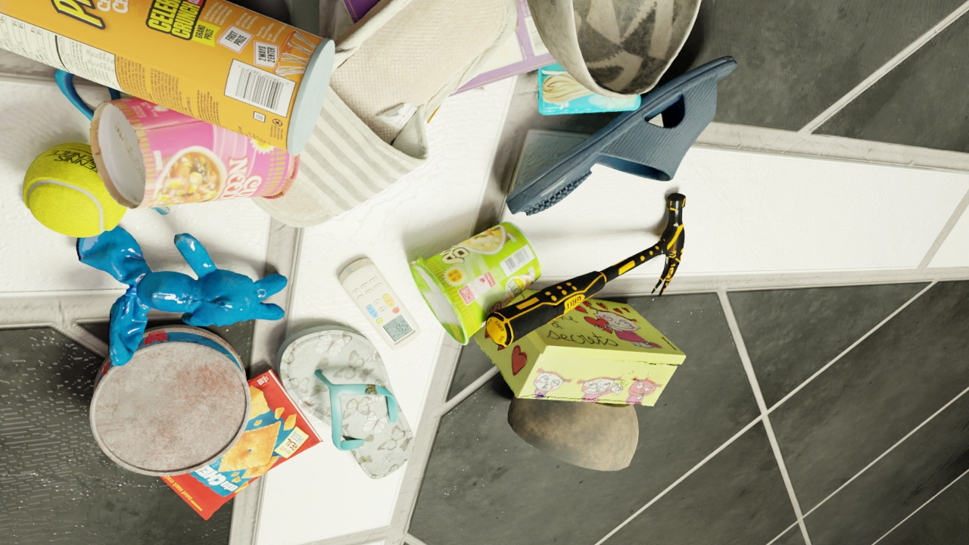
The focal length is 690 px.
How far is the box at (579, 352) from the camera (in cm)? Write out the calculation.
Edge pixels: (475, 341), (684, 355)
True span ~ 24.5 cm
Span in pixels = sqrt((684 - 475)**2 + (355 - 341)**2) = 209 px
Distance = focal length * true span / span in pixels = 690 * 24.5 / 209 = 80.9 cm
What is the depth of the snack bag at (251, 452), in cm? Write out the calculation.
Edge pixels: (172, 489), (295, 403)
True span ~ 15.5 cm
Span in pixels = sqrt((295 - 172)**2 + (489 - 403)**2) = 150 px
Distance = focal length * true span / span in pixels = 690 * 15.5 / 150 = 71.3 cm
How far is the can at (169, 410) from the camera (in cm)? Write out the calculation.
Edge pixels: (90, 402), (250, 402)
True span ~ 14.5 cm
Span in pixels = 250 - 90 = 160 px
Distance = focal length * true span / span in pixels = 690 * 14.5 / 160 = 62.5 cm
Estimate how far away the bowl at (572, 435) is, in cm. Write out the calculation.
Edge pixels: (508, 424), (638, 434)
True span ~ 16.1 cm
Span in pixels = sqrt((638 - 508)**2 + (434 - 424)**2) = 130 px
Distance = focal length * true span / span in pixels = 690 * 16.1 / 130 = 85.5 cm
